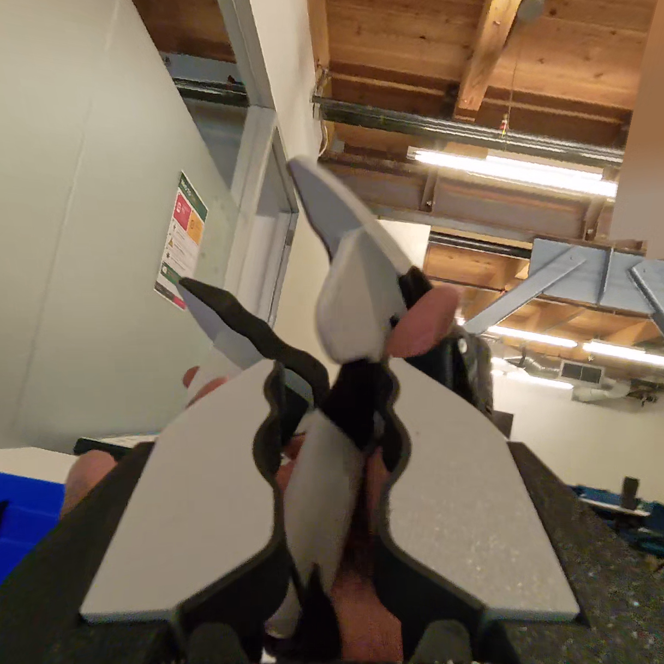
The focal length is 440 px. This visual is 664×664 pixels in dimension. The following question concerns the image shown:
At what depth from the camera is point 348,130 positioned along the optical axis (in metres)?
3.928

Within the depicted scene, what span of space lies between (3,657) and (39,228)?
1150 mm

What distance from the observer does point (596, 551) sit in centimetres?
6.7

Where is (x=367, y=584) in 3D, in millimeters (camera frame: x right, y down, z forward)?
(11, 80, 127)

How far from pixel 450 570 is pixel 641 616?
2.7 cm

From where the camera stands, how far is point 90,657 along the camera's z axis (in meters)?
0.051

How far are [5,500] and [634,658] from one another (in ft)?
1.379

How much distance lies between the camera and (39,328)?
102.5 cm

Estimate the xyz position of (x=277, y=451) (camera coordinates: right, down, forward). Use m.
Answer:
(-0.013, 0.030, 0.104)

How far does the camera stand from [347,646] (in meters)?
0.117

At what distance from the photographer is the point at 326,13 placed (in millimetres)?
3140

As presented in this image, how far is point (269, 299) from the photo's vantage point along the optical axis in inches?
124.22

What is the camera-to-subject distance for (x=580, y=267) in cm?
348.2

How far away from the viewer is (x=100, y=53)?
3.795ft

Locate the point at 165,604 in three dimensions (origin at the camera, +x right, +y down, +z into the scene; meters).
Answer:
(-0.024, 0.040, 0.058)
